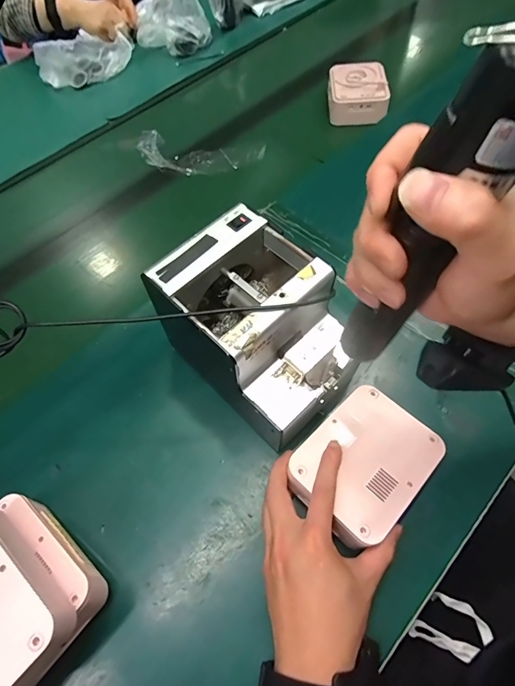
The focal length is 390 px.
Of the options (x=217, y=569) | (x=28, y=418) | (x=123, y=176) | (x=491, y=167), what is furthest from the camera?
(x=123, y=176)

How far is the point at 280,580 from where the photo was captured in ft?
0.970

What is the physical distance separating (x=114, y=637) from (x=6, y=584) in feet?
0.425

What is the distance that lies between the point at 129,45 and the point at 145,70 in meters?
0.063

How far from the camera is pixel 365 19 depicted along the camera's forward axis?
1.117m

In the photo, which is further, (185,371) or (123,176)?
(123,176)

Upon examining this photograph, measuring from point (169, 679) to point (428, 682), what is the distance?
0.792 feet

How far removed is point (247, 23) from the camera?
0.934m

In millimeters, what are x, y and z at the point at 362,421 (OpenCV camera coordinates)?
(101, 76, 375)

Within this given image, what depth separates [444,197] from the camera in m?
0.157

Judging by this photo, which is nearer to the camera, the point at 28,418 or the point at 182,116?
the point at 28,418

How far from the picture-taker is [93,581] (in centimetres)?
33.0

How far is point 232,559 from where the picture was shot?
0.364 meters

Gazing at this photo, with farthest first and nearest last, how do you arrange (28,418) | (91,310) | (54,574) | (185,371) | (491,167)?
(91,310) → (28,418) → (185,371) → (54,574) → (491,167)

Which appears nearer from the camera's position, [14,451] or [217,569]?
[217,569]

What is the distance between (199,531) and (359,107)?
69.9cm

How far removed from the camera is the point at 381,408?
0.385 meters

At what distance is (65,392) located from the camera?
571 mm

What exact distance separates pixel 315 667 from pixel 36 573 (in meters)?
0.214

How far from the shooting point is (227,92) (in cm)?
104.3

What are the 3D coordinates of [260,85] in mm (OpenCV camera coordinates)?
(9, -720, 1085)

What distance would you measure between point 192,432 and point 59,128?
745 millimetres

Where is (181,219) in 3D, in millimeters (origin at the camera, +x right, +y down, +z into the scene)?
(-132, -213, 668)
